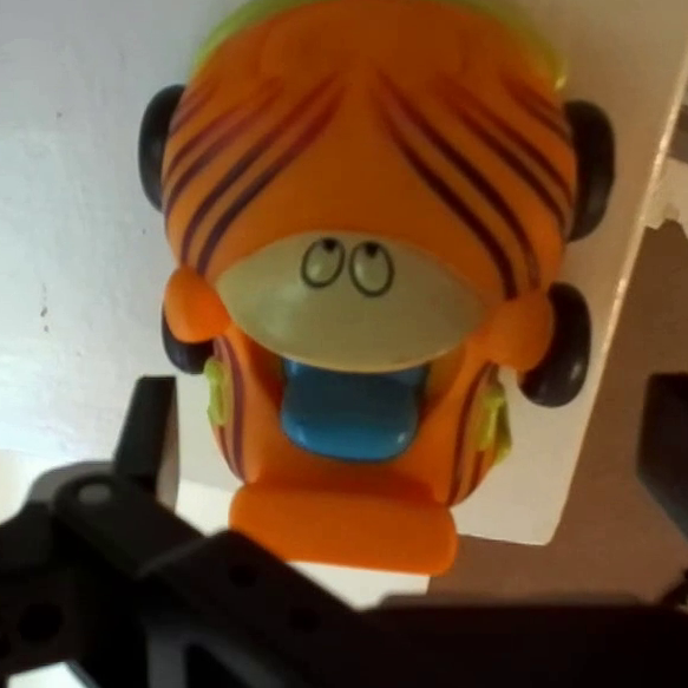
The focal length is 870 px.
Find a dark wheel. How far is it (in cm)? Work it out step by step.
Pixel: (554, 382)
Endpoints: (545, 405), (580, 293)
Size in the image = sqrt((580 - 545)**2 + (405 - 293)**2) = 117 px
True size ~ 2.7 cm
Depth = focal length * true size / size in the image = 870 * 2.7 / 117 = 20.1 cm
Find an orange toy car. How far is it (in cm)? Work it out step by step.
Pixel: (380, 174)
Endpoints: (168, 240), (556, 281)
Size in the image = sqrt((556 - 168)**2 + (281 - 240)**2) = 390 px
True size ~ 7.1 cm
Depth = focal length * true size / size in the image = 870 * 7.1 / 390 = 15.8 cm
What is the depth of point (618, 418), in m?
1.457
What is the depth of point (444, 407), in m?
0.176
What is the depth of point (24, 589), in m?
0.112
